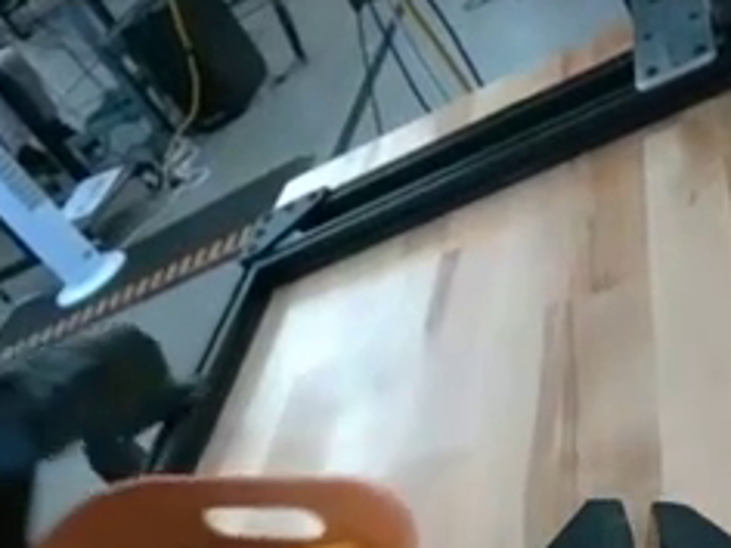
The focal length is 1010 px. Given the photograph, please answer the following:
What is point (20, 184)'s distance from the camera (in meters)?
3.920

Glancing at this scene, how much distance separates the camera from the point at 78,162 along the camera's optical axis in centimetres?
463.0

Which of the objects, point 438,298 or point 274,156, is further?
point 274,156

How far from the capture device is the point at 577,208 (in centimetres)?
57.1

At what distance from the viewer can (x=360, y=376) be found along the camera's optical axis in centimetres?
56.4

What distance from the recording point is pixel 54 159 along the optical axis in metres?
4.579

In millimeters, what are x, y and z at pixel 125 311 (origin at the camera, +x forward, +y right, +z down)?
(3465, -763, 131)

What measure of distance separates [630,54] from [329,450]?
324 mm

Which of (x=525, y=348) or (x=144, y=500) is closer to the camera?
(x=144, y=500)

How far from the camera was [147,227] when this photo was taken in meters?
4.096

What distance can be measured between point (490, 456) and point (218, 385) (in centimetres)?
24.9

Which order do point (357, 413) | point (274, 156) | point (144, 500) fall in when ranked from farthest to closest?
1. point (274, 156)
2. point (357, 413)
3. point (144, 500)

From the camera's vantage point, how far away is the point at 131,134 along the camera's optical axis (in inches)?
186.79

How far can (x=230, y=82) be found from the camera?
4680mm

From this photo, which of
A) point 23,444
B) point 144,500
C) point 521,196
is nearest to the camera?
point 23,444

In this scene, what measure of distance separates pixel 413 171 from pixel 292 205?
10.8 centimetres

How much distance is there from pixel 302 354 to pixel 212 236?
297.1cm

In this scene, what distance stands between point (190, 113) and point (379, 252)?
4114 mm

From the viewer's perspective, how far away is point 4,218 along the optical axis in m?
3.913

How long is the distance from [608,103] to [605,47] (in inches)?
4.13

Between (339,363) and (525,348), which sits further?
(339,363)

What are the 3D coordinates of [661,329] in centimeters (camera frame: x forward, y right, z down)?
(43.8, 13.3, 2.5)

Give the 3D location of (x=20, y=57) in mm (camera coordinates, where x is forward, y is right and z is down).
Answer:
(4554, -1392, -880)
